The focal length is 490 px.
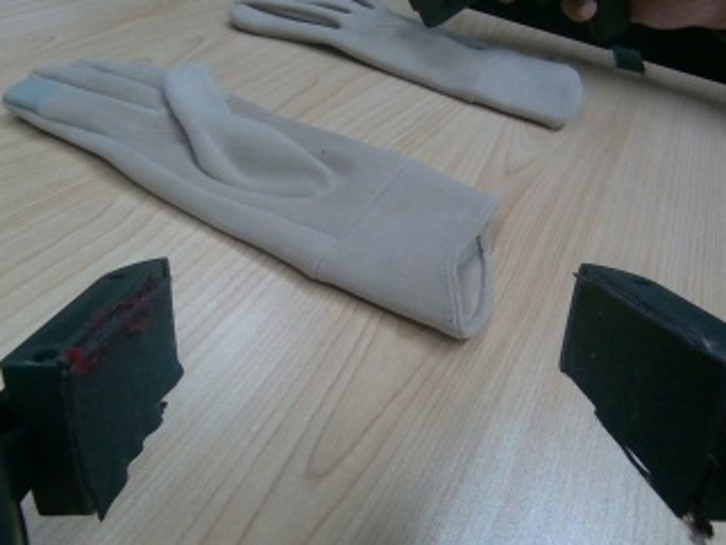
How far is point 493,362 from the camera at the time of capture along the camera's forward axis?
0.172m

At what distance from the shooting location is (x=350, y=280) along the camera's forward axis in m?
0.182

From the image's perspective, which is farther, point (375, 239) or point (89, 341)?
point (375, 239)

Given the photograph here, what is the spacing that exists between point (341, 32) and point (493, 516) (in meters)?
0.309

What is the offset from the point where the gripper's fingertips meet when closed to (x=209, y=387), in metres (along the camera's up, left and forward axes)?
(-0.027, 0.047, 0.033)

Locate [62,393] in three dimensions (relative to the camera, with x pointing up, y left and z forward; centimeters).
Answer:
(-1.6, 3.9, 6.0)

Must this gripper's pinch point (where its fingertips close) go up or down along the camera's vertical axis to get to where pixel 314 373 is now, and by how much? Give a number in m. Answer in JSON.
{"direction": "down", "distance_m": 0.025}

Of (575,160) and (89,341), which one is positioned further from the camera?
(575,160)

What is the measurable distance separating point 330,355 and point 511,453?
6.2 centimetres

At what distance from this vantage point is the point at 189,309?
16.6 centimetres

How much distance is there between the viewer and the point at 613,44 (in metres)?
0.420

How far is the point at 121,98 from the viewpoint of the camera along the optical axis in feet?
0.785

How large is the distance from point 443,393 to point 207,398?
74 mm

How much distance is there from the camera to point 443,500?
0.444 feet

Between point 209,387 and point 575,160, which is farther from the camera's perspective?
point 575,160

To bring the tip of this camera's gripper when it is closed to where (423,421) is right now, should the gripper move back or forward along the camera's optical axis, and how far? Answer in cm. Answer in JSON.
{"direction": "forward", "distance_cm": 3.8}

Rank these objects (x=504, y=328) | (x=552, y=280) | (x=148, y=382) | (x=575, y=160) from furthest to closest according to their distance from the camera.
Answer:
(x=575, y=160), (x=552, y=280), (x=504, y=328), (x=148, y=382)

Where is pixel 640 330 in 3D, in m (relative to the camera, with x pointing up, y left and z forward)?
(-0.009, -0.044, 0.081)

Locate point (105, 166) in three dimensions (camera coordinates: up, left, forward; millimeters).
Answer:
(48, 116, 213)

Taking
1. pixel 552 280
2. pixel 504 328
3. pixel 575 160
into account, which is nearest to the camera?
pixel 504 328

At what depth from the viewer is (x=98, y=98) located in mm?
235

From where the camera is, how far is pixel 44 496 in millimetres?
65

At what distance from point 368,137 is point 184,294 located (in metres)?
0.141

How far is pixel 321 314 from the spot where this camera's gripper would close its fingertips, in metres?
0.063

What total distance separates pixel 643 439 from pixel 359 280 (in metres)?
0.113

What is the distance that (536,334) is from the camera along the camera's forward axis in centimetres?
18.4

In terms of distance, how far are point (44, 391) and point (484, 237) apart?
0.175m
